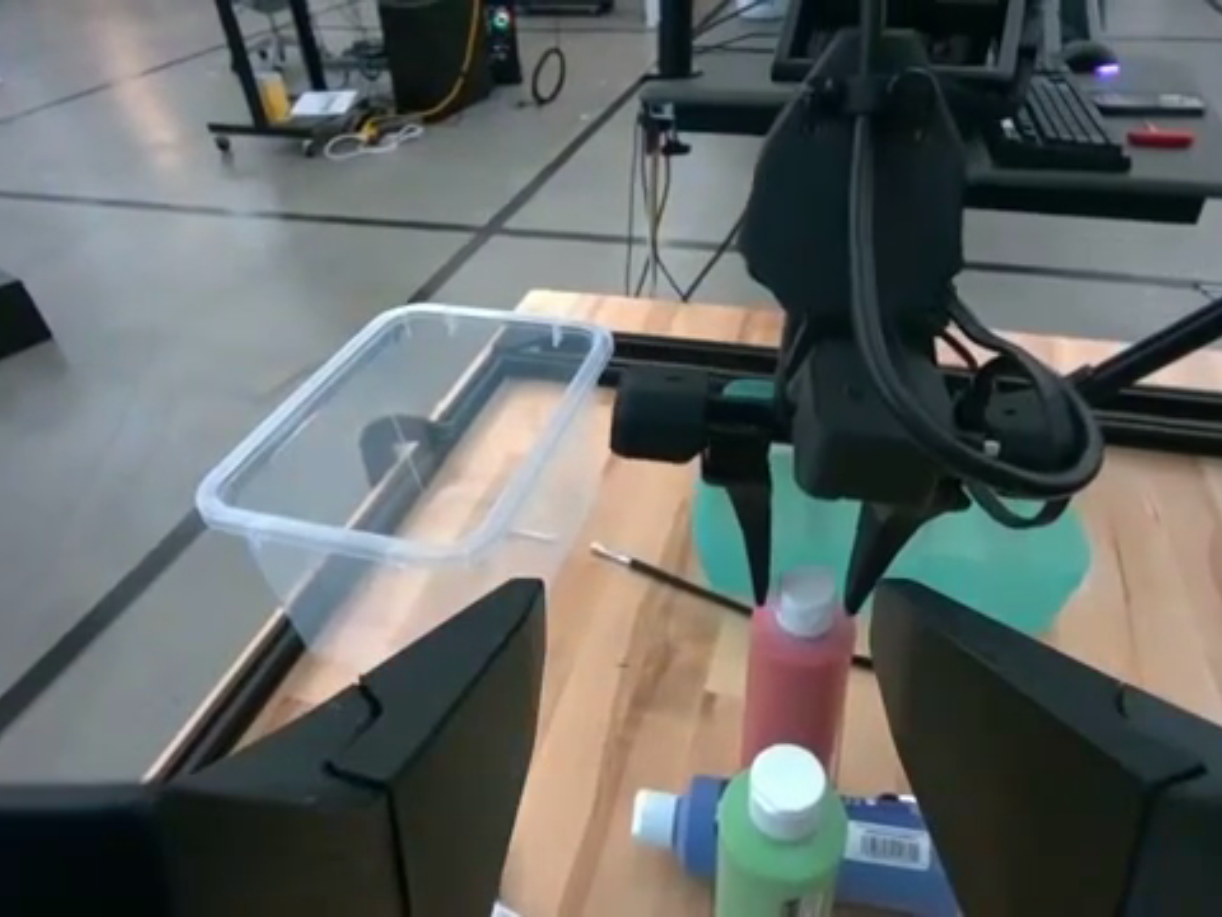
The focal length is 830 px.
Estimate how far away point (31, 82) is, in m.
4.966
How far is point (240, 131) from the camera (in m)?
4.247
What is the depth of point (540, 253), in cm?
310.1
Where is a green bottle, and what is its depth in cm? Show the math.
Pixel: (780, 824)
Edges: (718, 828), (842, 835)
Apparent size = √((842 - 718)² + (835 - 828)²) = 124 px
True size ≈ 4.6 cm
Depth = focal length · true size / apparent size = 830 · 4.6 / 124 = 30.8 cm
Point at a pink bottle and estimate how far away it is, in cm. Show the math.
Pixel: (803, 632)
Edges: (750, 664), (846, 673)
Apparent size = √((846 - 750)² + (673 - 664)²) = 96 px
True size ≈ 4.5 cm
Depth = focal length · true size / apparent size = 830 · 4.5 / 96 = 38.9 cm
